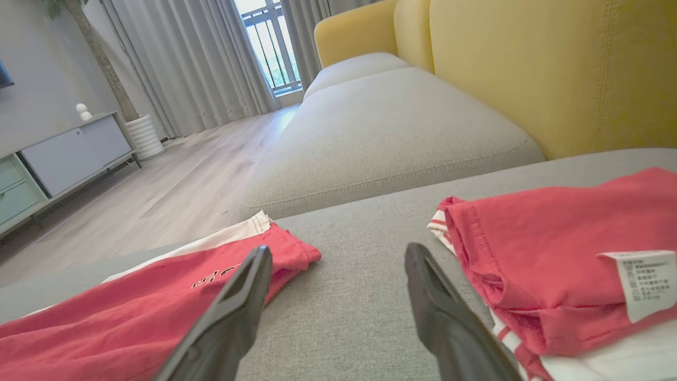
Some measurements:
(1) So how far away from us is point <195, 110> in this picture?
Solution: 3755 mm.
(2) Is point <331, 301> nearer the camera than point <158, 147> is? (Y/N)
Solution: Y.
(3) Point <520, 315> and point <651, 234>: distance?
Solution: 101 mm.
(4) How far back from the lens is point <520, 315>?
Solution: 171 mm.
